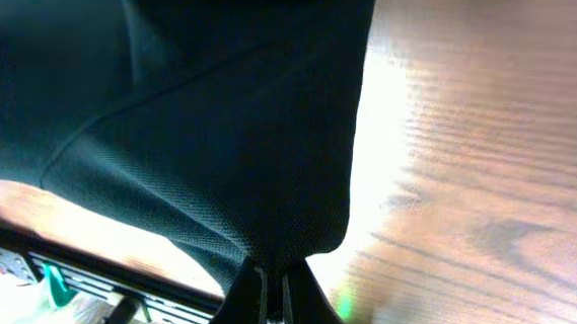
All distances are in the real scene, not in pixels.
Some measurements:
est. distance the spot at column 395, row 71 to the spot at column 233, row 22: 3.8 in
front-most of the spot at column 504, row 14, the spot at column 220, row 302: the spot at column 504, row 14
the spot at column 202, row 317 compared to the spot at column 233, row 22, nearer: the spot at column 233, row 22
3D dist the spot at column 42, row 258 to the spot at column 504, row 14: 20.9 in
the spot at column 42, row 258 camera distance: 16.3 in
